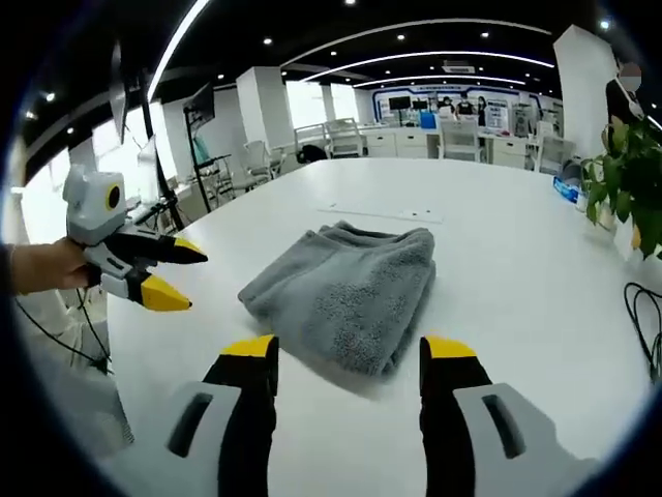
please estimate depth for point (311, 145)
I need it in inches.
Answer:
100.9 in
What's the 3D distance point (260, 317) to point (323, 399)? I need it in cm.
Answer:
11.6 cm
